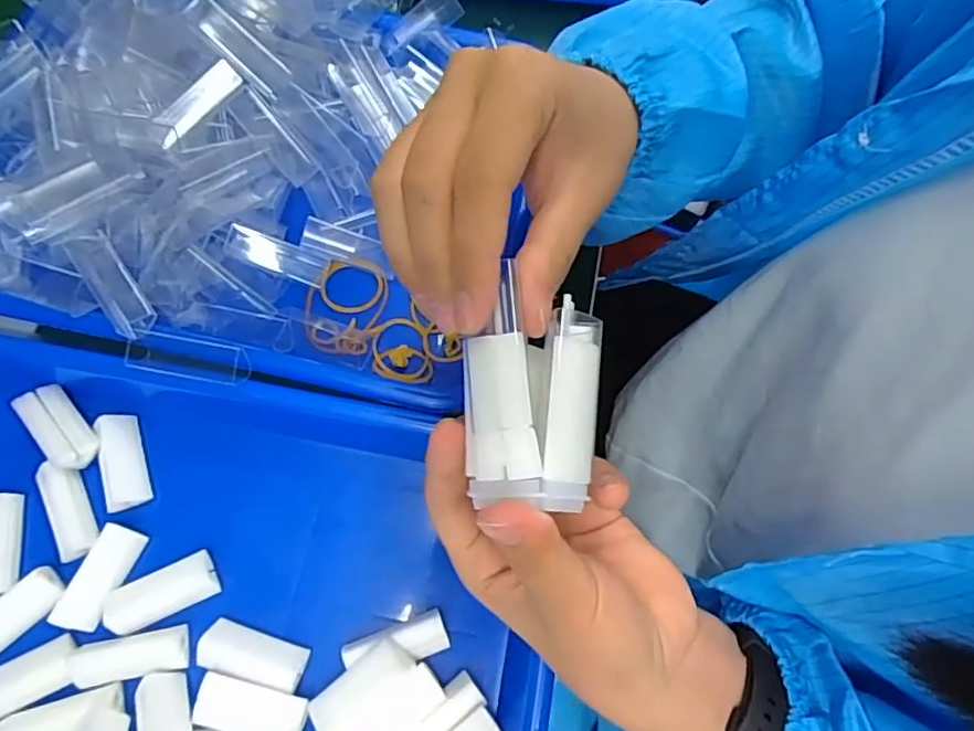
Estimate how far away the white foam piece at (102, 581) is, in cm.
27.9
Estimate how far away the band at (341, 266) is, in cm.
34.8
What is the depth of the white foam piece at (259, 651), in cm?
27.3
